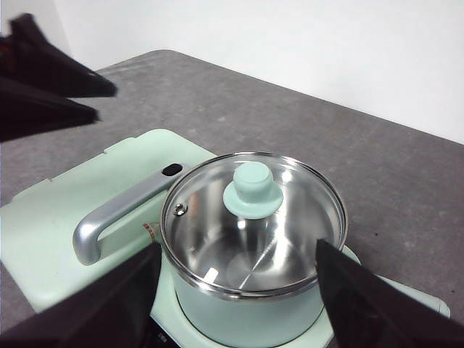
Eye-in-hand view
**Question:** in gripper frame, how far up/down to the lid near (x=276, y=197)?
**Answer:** 4.1 cm down

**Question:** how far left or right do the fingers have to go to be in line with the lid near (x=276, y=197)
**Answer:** 3.0 cm right

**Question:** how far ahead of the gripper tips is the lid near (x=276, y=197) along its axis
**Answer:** 13.3 cm

